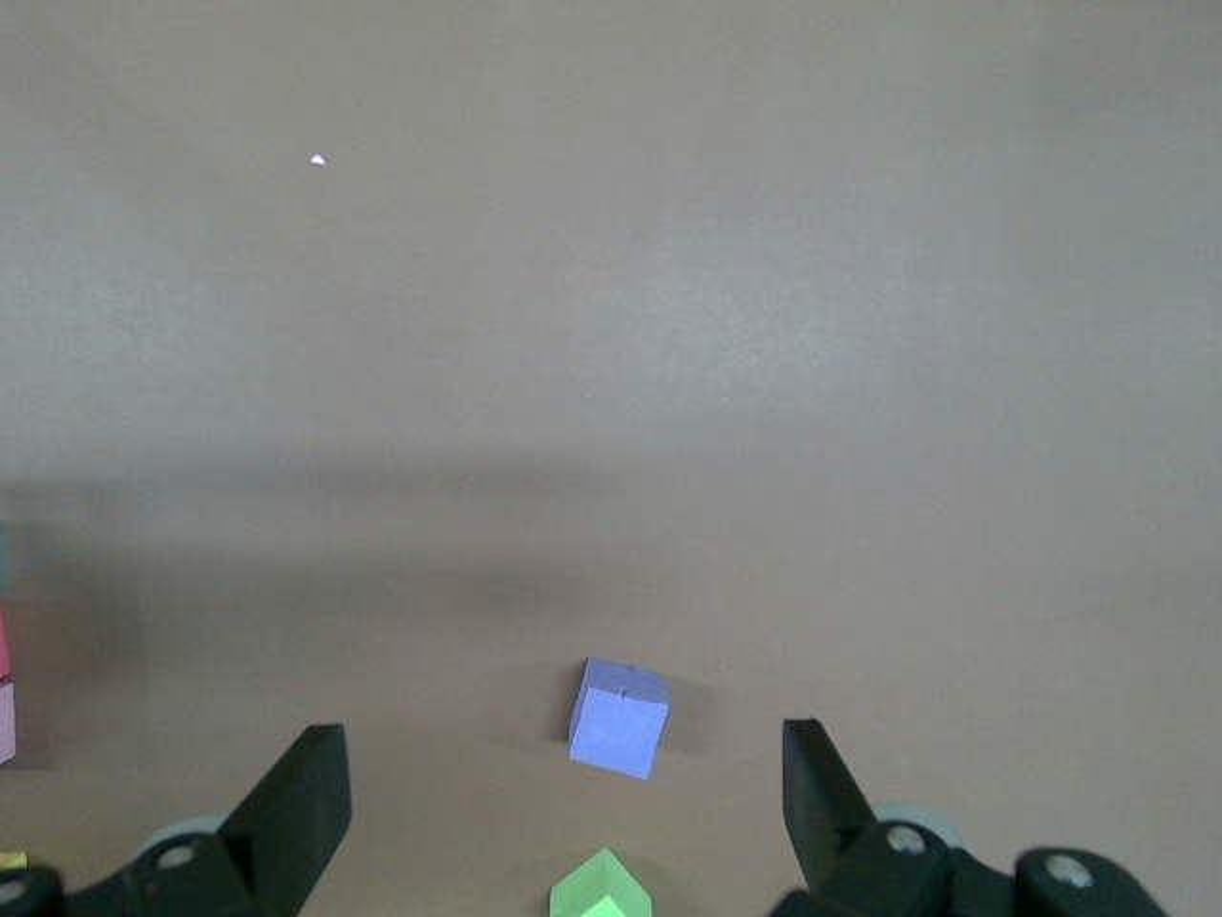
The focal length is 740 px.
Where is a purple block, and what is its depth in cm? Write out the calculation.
Pixel: (621, 707)
Opposite edges: (605, 767), (632, 667)
Span in the image = sqrt((632 - 605)^2 + (767 - 667)^2) = 104 px
True span: about 7.7 cm
Depth = focal length * true span / span in the image = 740 * 7.7 / 104 = 54.8 cm
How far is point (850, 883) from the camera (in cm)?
9.6
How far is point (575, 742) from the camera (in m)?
0.545
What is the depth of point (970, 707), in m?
0.602
